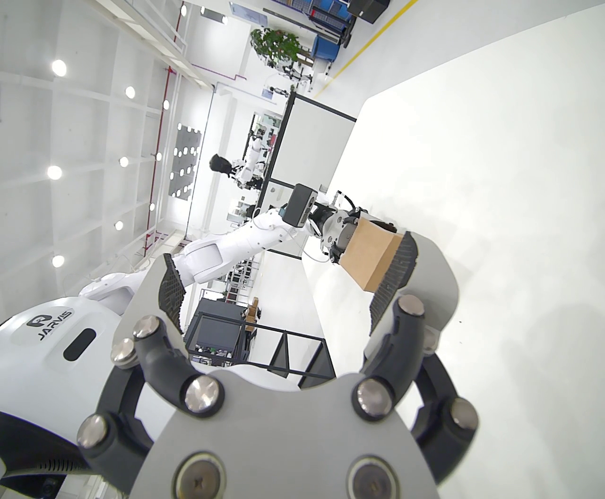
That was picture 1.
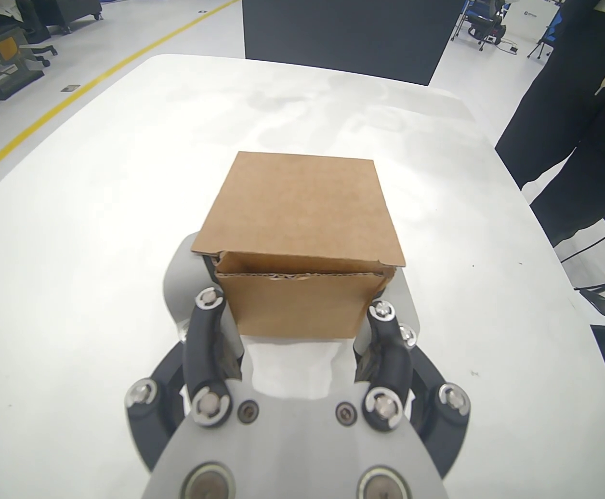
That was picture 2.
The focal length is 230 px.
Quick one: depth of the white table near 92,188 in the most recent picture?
0.22m.
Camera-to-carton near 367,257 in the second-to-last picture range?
0.30m.
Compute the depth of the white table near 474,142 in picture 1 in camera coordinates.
0.28m.
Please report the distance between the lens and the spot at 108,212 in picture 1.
4.93m.
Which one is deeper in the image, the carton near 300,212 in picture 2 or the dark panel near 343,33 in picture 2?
The dark panel.
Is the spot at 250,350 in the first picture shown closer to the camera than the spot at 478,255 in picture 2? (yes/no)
No.
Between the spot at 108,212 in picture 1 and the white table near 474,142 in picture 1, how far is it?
6.31m.
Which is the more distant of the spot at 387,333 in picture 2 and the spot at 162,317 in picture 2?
The spot at 162,317 in picture 2.
